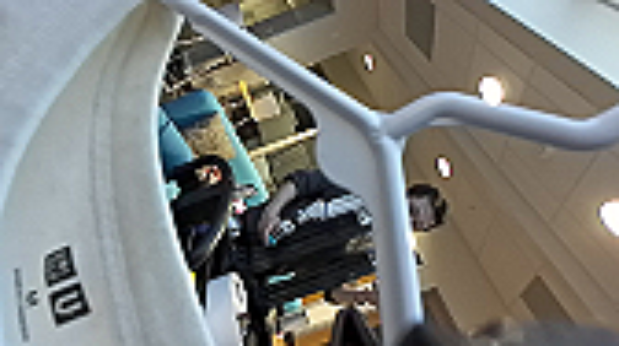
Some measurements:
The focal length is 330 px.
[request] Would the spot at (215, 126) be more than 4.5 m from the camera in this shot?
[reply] no
